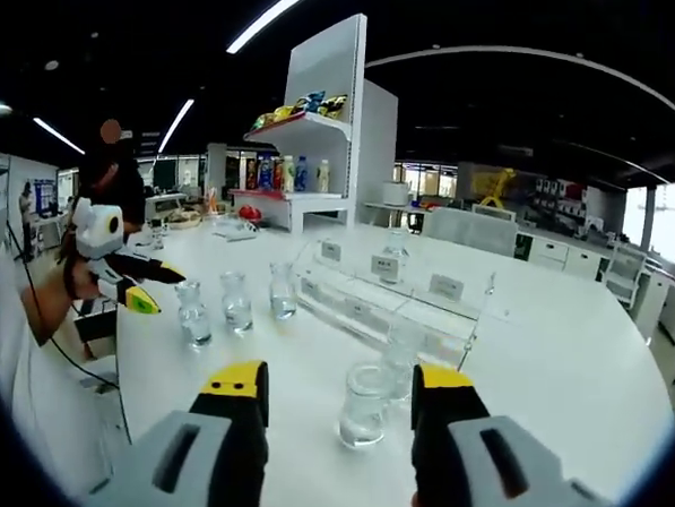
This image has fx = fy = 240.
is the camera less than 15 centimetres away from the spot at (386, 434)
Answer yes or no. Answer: No.
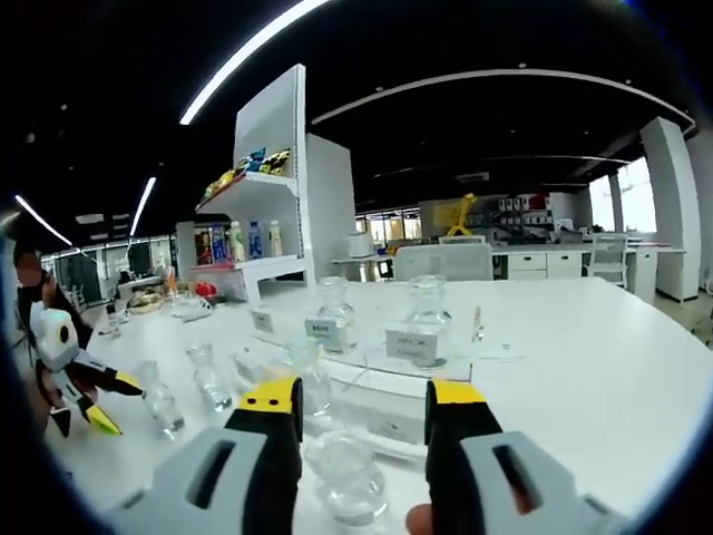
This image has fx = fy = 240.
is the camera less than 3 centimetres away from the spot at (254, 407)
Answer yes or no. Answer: No.
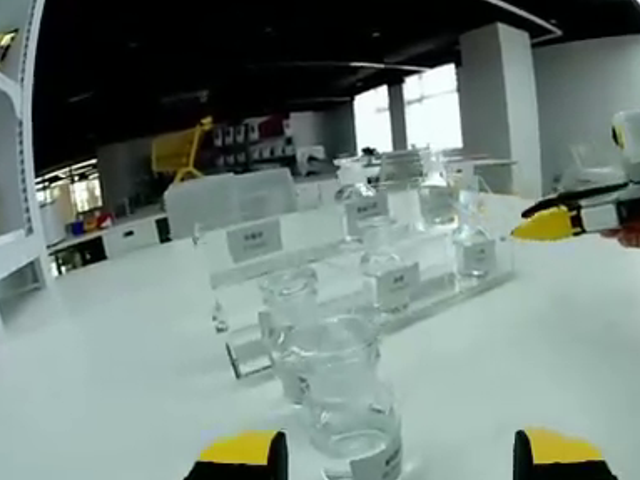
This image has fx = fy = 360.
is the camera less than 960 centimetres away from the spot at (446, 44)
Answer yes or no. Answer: Yes.
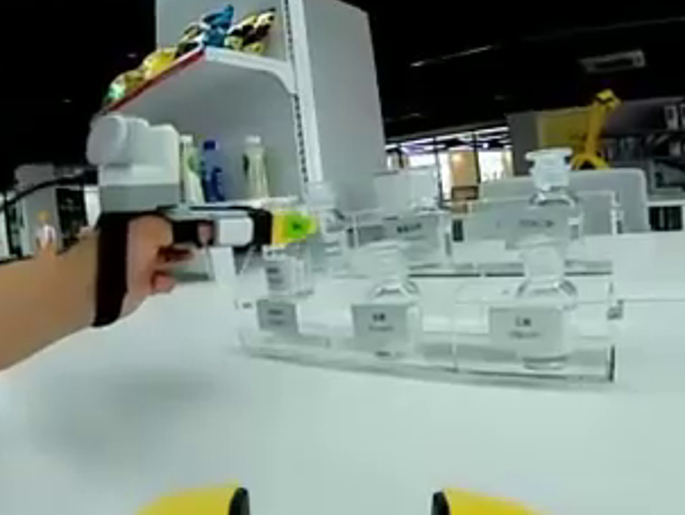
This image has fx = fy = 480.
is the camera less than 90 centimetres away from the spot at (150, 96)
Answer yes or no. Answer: No.
